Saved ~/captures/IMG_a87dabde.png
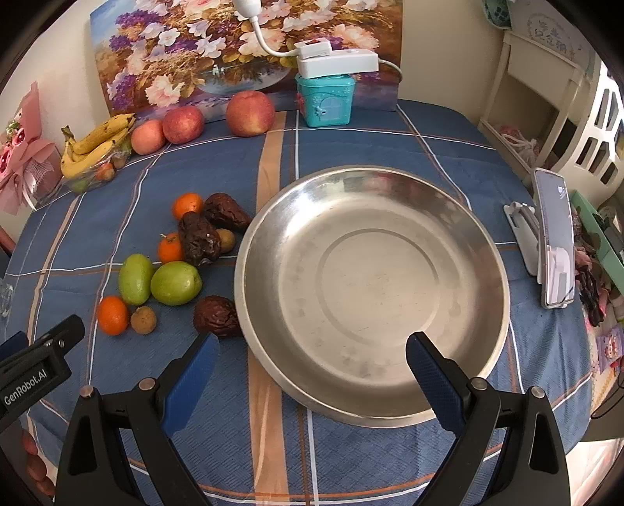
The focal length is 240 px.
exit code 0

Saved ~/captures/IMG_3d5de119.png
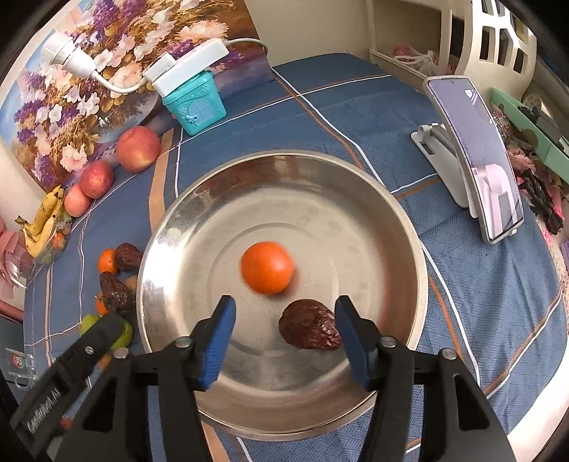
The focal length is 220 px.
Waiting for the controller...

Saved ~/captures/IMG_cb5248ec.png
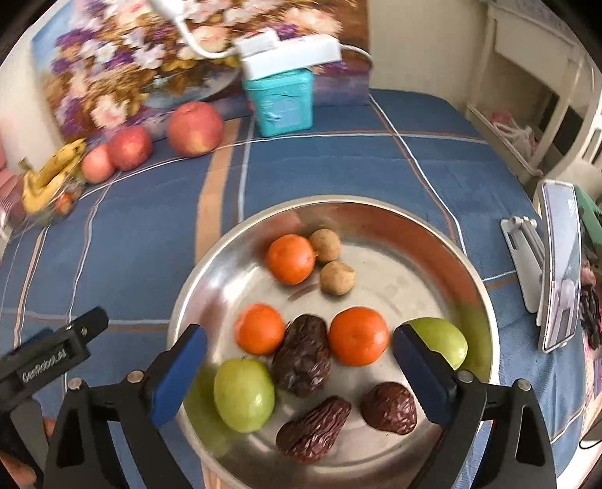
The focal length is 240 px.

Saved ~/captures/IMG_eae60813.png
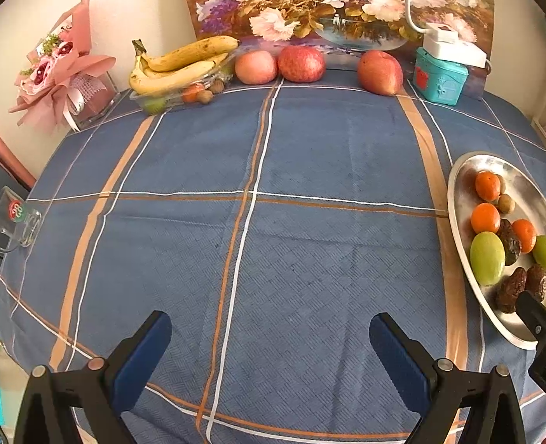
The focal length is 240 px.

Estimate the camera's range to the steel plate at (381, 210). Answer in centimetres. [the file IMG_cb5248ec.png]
Its depth is about 18.0 cm.

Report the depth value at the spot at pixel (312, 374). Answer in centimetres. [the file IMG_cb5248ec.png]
Looks like 12.1 cm.

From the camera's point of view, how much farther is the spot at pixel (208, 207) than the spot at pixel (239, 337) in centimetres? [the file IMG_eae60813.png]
My estimate is 6.9 cm.

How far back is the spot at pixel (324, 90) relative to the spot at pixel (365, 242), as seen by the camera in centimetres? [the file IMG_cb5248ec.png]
The spot at pixel (324, 90) is 11.7 cm farther back.

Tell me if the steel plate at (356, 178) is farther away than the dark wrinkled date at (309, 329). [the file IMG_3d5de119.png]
yep

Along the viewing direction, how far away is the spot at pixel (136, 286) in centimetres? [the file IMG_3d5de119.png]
Around 18.6 cm.

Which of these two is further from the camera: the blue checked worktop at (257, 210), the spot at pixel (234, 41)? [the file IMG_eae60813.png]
The spot at pixel (234, 41) sits farther back.

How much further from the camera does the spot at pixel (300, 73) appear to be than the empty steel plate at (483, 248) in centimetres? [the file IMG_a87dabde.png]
Something like 7.8 cm.

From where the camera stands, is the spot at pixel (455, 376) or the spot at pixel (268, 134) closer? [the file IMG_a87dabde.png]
That would be the spot at pixel (455, 376).

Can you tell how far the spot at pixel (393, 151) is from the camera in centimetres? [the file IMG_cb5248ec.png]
Roughly 26.2 cm.

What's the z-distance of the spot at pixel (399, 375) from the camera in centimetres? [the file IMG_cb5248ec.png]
The depth is 14.2 cm.

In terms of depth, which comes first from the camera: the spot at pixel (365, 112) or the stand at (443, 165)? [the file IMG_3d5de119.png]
The stand at (443, 165) is closest.

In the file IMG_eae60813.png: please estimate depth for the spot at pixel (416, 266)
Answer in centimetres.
The depth is 18.3 cm.

